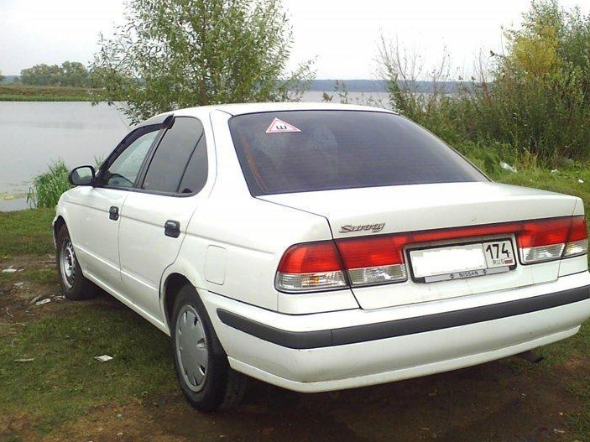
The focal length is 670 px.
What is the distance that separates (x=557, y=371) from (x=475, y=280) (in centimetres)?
137

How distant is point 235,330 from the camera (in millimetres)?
2963

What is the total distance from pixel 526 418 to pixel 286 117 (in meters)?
2.04

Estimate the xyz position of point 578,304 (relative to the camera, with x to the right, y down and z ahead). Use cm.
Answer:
(138, 40, 325)

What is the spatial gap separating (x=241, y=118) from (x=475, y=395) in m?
1.99

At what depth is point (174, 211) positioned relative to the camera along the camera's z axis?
3595mm

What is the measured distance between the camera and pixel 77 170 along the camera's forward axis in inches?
208

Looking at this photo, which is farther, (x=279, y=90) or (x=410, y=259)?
(x=279, y=90)

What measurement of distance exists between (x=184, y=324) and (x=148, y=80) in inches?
308

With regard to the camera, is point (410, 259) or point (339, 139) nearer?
point (410, 259)

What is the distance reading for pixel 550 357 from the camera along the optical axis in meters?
4.11

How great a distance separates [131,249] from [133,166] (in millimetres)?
701

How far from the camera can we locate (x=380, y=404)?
3528mm

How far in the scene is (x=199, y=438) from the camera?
3.21 meters

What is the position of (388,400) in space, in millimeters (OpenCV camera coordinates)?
(499, 961, 3575)

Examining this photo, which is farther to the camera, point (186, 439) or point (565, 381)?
point (565, 381)

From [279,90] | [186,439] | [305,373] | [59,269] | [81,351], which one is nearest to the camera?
[305,373]

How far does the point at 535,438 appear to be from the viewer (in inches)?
123

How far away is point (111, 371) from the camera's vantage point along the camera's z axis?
4.12 m

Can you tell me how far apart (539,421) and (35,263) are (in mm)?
5652

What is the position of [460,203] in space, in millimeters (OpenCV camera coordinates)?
(716, -76, 2901)

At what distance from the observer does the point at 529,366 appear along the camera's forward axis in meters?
4.01

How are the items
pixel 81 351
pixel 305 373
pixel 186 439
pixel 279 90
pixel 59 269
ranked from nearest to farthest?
pixel 305 373 < pixel 186 439 < pixel 81 351 < pixel 59 269 < pixel 279 90
